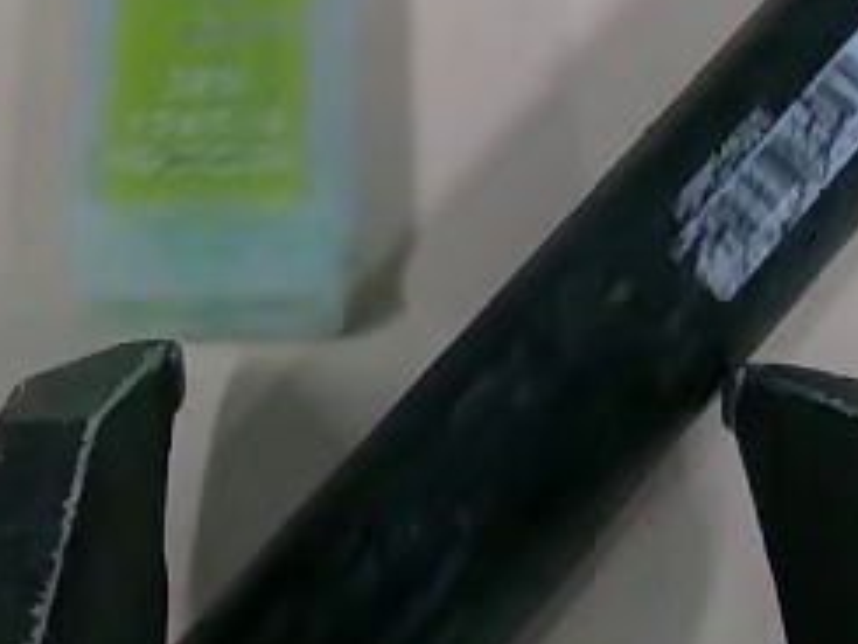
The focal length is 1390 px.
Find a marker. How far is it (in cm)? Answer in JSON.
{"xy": [565, 365], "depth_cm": 10.8}
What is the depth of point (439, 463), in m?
0.104
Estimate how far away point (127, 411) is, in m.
0.092
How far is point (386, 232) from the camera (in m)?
0.126
